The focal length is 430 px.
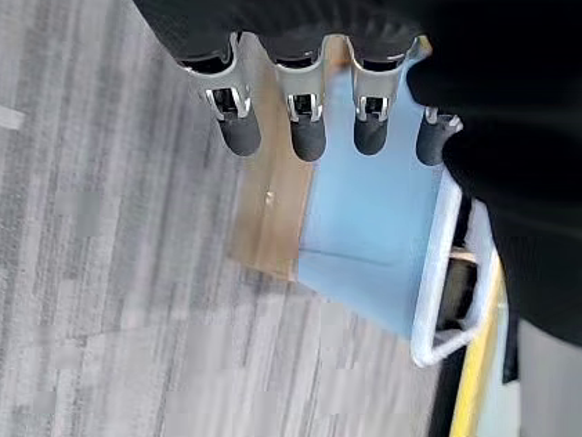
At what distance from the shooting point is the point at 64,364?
623 millimetres

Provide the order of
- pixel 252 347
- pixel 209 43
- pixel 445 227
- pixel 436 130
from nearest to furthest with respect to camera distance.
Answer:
pixel 209 43, pixel 436 130, pixel 445 227, pixel 252 347

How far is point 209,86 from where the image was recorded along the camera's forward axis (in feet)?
0.445

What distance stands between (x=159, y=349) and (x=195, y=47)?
2.323ft

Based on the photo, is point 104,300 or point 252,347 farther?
point 252,347

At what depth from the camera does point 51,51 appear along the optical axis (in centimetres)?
55.8

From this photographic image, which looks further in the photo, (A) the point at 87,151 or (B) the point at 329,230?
(B) the point at 329,230

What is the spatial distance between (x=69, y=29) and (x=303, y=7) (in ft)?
1.931

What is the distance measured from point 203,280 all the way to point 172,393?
205 millimetres

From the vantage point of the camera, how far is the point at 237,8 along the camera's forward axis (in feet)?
0.279

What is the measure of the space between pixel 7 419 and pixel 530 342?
0.695m

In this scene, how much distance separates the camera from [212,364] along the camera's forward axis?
0.830 metres

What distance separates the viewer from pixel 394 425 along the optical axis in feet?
5.025

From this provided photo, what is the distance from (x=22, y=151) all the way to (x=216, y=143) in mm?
279

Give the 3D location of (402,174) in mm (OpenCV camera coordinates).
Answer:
(162, -63, 616)

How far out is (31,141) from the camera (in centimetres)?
55.6

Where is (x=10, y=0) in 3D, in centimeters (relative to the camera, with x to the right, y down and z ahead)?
(-30.7, -23.9, 52.0)

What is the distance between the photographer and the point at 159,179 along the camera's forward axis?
68.3cm

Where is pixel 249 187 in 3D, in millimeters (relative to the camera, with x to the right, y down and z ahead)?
(-74, -56, 800)

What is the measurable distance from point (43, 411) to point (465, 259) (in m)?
0.654

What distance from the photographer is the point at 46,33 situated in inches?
21.67

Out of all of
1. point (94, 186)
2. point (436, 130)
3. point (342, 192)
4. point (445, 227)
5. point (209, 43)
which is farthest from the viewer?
point (342, 192)

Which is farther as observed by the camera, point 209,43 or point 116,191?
point 116,191
